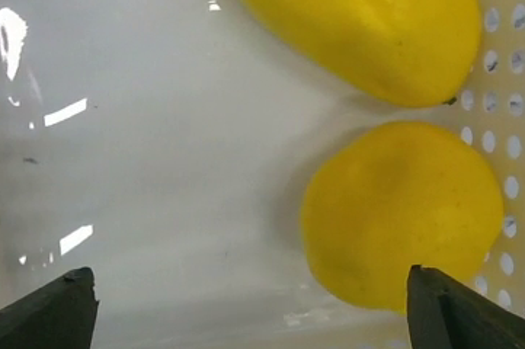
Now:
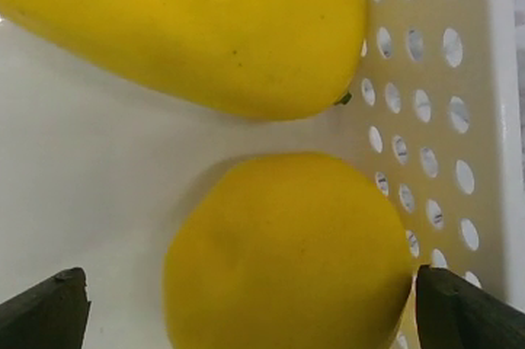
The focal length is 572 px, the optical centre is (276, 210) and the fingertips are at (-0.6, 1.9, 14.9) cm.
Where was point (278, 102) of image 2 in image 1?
[414, 87]
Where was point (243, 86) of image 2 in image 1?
[396, 69]
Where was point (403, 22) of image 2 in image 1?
[510, 47]
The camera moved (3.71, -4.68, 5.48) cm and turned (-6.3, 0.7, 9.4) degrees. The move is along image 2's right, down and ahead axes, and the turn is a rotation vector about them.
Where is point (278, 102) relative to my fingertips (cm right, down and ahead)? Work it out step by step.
Match in image 1: (414, 87)
Lens distortion: small
Corrected for the turn = (414, 87) rotated by (6.3, -0.7, -9.4) degrees = (383, -1)
Shift in x = 383 - 278 = 105 px
Pixels from centre = 383 - 276 = 107 px
Depth = (focal length * move right - pixels from centre * move ahead) / shift = (572 * 3.71 - 107 * 5.48) / 105 = (2122.12 - 586.36) / 105 = 1535.76 / 105 = 14.6 cm
Right of the camera = (x - centre x) * depth / focal length = (278 - 276) * 14.6 / 572 = 0.1 cm
Down from the camera = (y - centre y) * depth / focal length = (102 - 210) * 14.6 / 572 = -2.8 cm
From the fingertips = (right, down, depth) - fingertips = (0.1, -2.8, 14.6) - (-0.6, 1.9, 14.9) = (0.7, -4.7, -0.3) cm
Between the fingers? no
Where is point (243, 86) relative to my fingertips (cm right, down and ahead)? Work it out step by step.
Match in image 1: (396, 69)
Lens distortion: small
Corrected for the turn = (396, 69) rotated by (6.3, -0.7, -9.4) degrees = (362, -17)
Shift in x = 362 - 243 = 119 px
Pixels from centre = 362 - 276 = 86 px
Depth = (focal length * move right - pixels from centre * move ahead) / shift = (572 * 3.71 - 86 * 5.48) / 119 = (2122.12 - 471.28) / 119 = 1650.84 / 119 = 13.9 cm
Right of the camera = (x - centre x) * depth / focal length = (243 - 276) * 13.9 / 572 = -0.8 cm
Down from the camera = (y - centre y) * depth / focal length = (86 - 210) * 13.9 / 572 = -3.0 cm
From the fingertips = (right, down, depth) - fingertips = (-0.8, -3.0, 13.9) - (-0.6, 1.9, 14.9) = (-0.2, -4.9, -1.0) cm
Between the fingers? no
